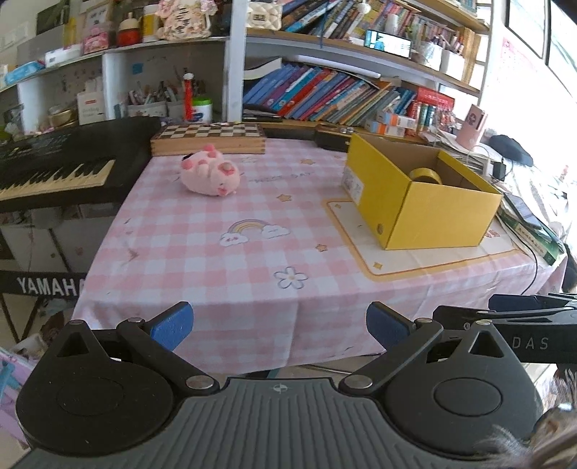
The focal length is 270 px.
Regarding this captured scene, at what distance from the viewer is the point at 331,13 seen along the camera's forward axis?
2.027 ft

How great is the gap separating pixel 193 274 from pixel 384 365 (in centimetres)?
28.8

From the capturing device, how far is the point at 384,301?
0.340 m

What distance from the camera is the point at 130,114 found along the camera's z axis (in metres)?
0.770

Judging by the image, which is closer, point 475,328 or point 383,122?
point 475,328

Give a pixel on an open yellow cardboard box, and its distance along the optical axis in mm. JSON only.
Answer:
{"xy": [433, 206], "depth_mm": 347}

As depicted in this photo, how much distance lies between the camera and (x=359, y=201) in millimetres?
471

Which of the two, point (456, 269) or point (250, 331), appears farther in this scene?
point (456, 269)

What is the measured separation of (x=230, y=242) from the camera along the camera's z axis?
37.3cm

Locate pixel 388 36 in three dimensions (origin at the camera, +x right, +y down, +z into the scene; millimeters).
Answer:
(355, -654, 630)

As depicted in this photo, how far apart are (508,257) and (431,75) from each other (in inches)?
29.73

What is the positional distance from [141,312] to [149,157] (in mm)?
450

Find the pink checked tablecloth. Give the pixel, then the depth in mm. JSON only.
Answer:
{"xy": [224, 260], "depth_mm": 345}

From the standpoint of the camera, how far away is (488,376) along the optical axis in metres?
0.050

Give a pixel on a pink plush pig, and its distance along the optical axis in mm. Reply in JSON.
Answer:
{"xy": [211, 172], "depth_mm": 430}

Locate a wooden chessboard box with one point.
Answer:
(209, 139)

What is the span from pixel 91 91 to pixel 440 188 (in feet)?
3.383

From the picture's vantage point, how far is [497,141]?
110.5 centimetres

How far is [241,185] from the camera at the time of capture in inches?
20.13

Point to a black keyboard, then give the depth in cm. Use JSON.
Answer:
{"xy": [54, 170], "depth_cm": 50.0}

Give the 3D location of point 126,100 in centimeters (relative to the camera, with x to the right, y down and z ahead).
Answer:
(-54.0, -49.4, 75.0)

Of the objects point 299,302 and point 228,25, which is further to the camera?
point 228,25
